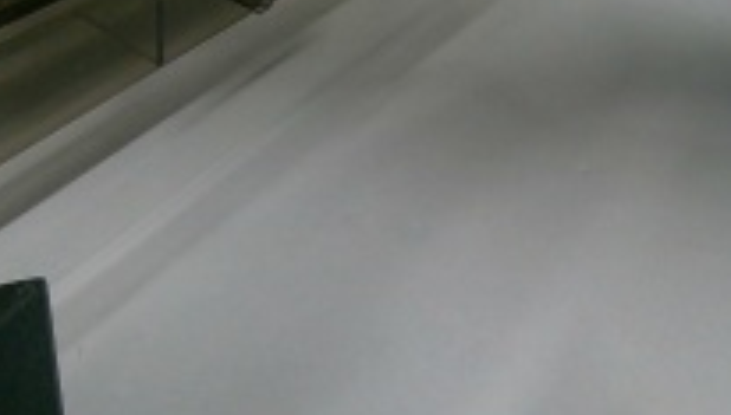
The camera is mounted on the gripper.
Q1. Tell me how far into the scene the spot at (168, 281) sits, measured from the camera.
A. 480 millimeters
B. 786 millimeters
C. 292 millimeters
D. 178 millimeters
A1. D

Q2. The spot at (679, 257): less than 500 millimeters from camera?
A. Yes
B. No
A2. A

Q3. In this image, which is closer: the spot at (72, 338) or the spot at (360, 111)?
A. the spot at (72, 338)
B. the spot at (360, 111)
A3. A

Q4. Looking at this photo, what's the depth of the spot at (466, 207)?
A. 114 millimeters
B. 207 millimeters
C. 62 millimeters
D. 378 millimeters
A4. B

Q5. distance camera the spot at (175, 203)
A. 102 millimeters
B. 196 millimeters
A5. B

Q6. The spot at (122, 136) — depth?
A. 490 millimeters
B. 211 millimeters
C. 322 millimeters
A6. B

